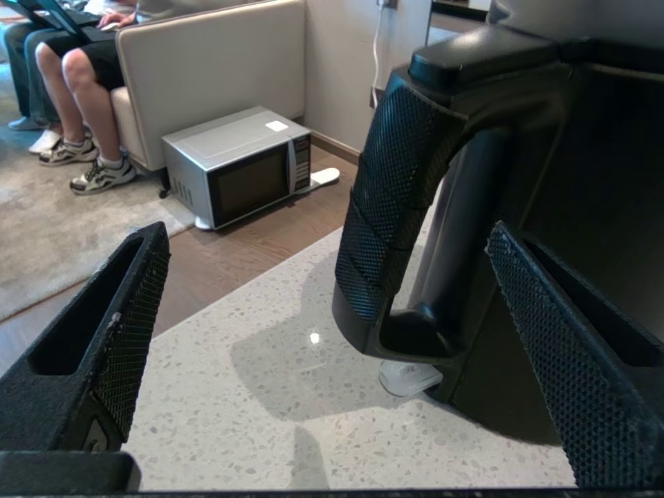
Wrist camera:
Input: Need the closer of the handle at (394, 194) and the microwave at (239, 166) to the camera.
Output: handle
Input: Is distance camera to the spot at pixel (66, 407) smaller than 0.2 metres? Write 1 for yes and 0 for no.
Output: 1
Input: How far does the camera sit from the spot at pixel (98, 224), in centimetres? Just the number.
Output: 162.7
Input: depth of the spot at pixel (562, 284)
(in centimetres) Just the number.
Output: 10.3
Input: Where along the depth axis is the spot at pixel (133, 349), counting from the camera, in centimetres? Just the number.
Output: 8.6
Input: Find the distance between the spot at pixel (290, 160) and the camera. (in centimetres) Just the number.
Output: 166.6
